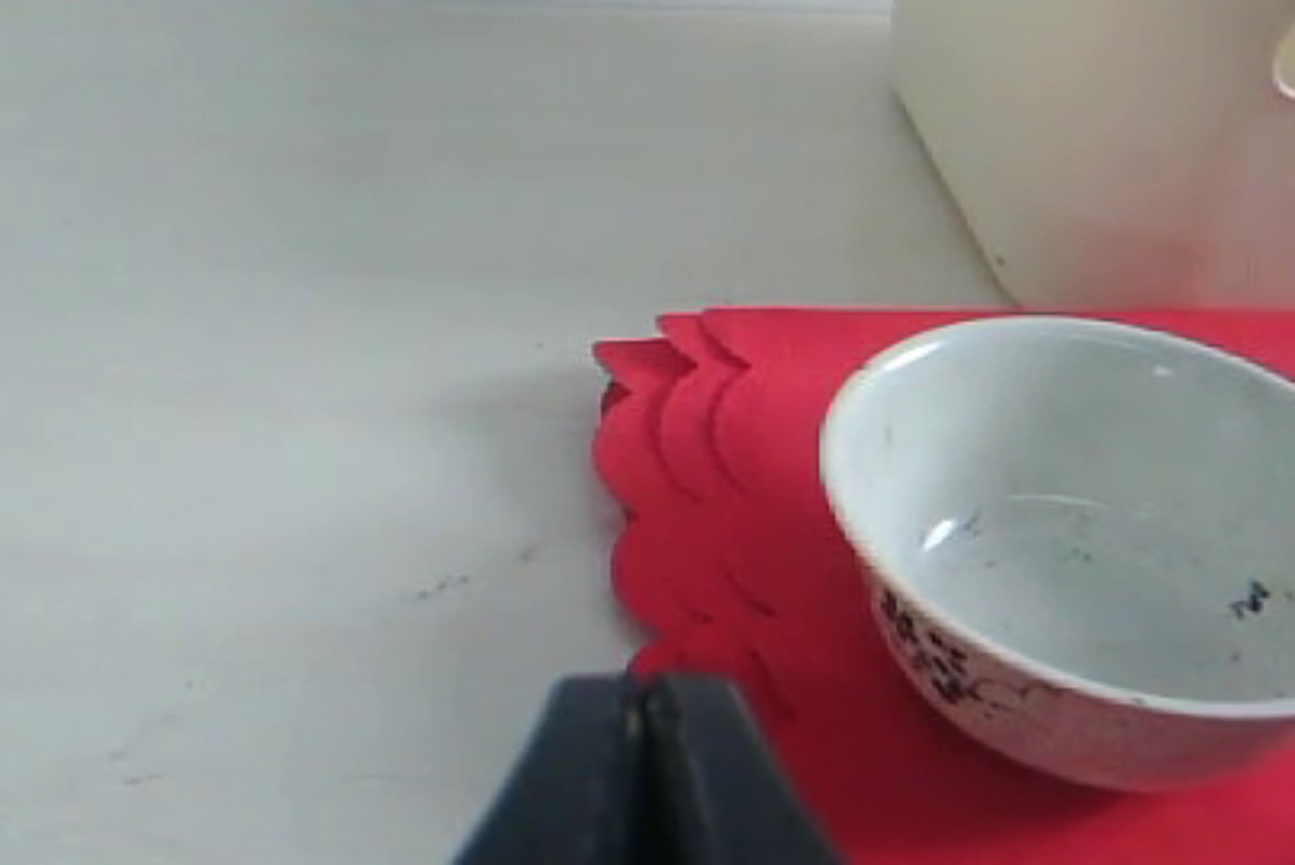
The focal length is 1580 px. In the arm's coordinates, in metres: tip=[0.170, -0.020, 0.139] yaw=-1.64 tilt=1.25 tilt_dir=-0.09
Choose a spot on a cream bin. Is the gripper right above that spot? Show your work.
Cream bin: at (1258, 27)
Spot straight below the gripper: below the image
Error right in the image ≈ 0.154 m
Error up in the image ≈ 0.282 m
Image right, in the arm's axes = (cos(yaw), sin(yaw)) = (cos(-1.64), sin(-1.64)) = (-0.069, -0.998)
Image up, in the arm's axes = (-sin(yaw), cos(yaw)) = (0.998, -0.069)
Move = error right · image right + error up · image up = 0.154 · (-0.069, -0.998) + 0.282 · (0.998, -0.069) = (0.271, -0.173) m
Goal = tip + move = (0.170, -0.020) + (0.271, -0.173) = (0.441, -0.193) m
Distance to move = √(0.271² + (-0.173)²) = 0.322 m
Lined up (within 0.02 m)? 0.322 ≥ 0.02, so no
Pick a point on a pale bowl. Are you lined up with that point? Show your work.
Pale bowl: at (1129, 541)
Spot straight below the gripper: below the image
Error right in the image ≈ 0.121 m
Error up in the image ≈ 0.191 m
Image right, in the arm's axes = (cos(yaw), sin(yaw)) = (cos(-1.64), sin(-1.64)) = (-0.069, -0.998)
Image up, in the arm's axes = (-sin(yaw), cos(yaw)) = (0.998, -0.069)
Move = error right · image right + error up · image up = 0.121 · (-0.069, -0.998) + 0.191 · (0.998, -0.069) = (0.182, -0.134) m
Goal = tip + move = (0.170, -0.020) + (0.182, -0.134) = (0.352, -0.154) m
Distance to move = √(0.182² + (-0.134)²) = 0.226 m
Lined up (within 0.02 m)? 0.226 ≥ 0.02, so no
